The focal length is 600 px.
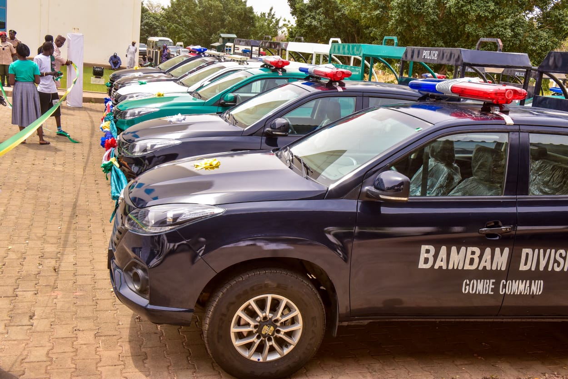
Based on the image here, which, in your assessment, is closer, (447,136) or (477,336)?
(447,136)

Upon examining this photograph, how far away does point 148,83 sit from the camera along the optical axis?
12305mm

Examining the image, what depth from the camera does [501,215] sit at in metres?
3.79

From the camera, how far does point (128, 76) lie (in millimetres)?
14844

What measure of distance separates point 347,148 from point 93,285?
2378mm

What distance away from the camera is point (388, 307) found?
378 cm

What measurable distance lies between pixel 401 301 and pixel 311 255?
695 mm

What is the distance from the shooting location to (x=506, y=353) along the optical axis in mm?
4457

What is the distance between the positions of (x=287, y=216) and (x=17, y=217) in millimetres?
4122

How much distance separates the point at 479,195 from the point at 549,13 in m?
24.1

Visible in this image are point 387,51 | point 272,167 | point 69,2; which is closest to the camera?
point 272,167

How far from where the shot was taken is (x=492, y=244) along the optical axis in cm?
376

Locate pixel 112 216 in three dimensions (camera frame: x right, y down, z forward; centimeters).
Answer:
(-179, 28, 623)

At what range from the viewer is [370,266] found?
3662 millimetres

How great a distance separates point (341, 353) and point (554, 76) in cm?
616

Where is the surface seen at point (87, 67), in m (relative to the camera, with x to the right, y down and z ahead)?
(-11.31, -7.01, 34.56)

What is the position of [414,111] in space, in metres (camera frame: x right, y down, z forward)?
(0.94, -0.56, 4.31)

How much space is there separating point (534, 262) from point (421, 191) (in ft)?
2.79

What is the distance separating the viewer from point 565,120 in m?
4.12

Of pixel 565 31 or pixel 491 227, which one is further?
pixel 565 31

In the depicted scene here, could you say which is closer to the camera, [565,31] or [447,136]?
[447,136]

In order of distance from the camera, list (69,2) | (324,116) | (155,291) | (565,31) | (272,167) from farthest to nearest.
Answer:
(69,2) > (565,31) > (324,116) > (272,167) > (155,291)

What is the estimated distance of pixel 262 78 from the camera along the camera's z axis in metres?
8.73
